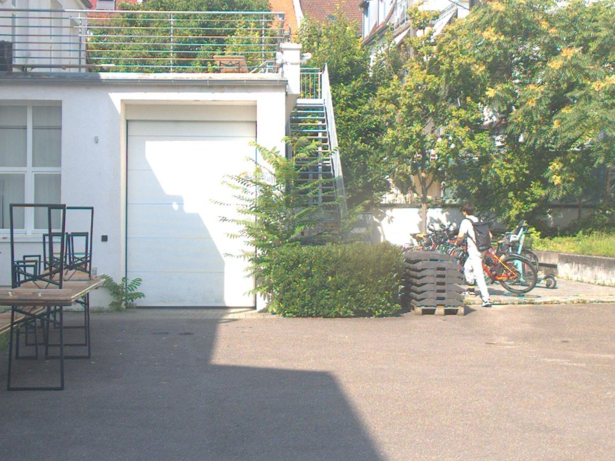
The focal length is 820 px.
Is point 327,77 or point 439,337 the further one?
point 327,77

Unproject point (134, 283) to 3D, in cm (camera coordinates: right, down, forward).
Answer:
(-322, 95, 1530)

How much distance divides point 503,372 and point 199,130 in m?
8.66

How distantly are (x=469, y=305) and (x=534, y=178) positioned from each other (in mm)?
10816

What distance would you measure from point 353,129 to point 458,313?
1320cm

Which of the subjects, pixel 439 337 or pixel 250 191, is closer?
pixel 439 337

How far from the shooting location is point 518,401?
705 centimetres

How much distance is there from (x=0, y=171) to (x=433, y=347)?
8890 millimetres

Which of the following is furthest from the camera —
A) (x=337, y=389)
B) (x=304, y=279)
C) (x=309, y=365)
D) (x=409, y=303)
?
(x=409, y=303)

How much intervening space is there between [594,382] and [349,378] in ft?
7.65

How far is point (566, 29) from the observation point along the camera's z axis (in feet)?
71.9

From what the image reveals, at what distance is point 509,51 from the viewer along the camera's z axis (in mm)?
21446

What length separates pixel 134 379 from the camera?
764 centimetres

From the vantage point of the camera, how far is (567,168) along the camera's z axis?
2134cm

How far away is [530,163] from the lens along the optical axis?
2310 cm

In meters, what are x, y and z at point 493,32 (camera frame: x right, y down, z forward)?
(4.82, -4.89, 21.44)

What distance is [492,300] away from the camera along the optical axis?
1489 centimetres

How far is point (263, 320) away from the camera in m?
12.4

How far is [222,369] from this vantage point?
27.0 ft

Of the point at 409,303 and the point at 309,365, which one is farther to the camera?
the point at 409,303

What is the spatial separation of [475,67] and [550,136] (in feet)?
8.62

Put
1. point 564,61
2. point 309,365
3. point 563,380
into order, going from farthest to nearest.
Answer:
point 564,61, point 309,365, point 563,380

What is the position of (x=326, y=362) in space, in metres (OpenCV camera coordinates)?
(0.20, 1.32, 8.71)
